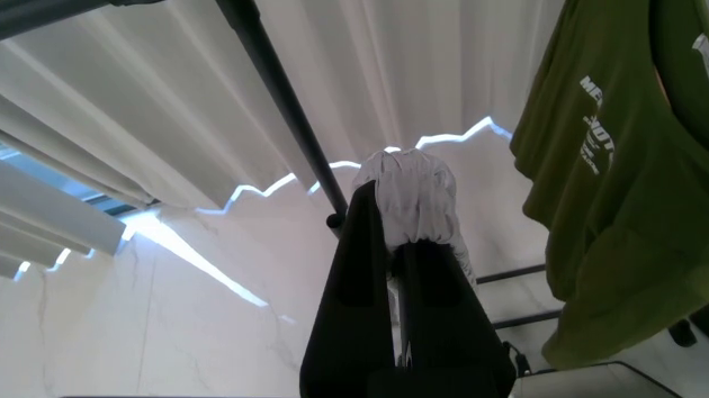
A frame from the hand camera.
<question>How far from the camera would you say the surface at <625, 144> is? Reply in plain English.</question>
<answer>420 millimeters, roughly.</answer>
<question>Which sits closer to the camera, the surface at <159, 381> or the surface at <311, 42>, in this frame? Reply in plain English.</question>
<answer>Looks like the surface at <311, 42>.</answer>
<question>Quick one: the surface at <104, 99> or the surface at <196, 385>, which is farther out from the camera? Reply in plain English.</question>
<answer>The farther one is the surface at <196, 385>.</answer>
